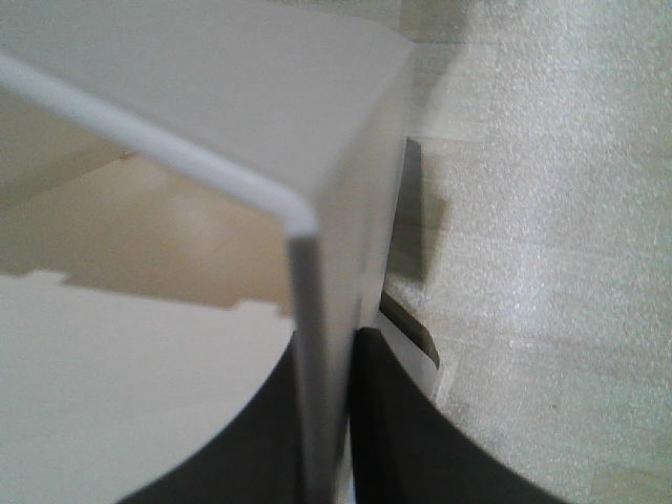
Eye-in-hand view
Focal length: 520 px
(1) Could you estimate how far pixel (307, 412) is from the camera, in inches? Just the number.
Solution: 3
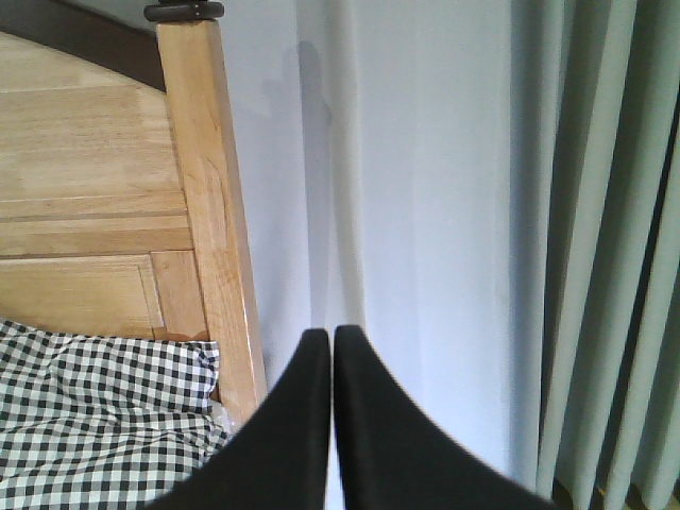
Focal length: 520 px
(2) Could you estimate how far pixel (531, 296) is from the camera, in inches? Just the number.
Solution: 36
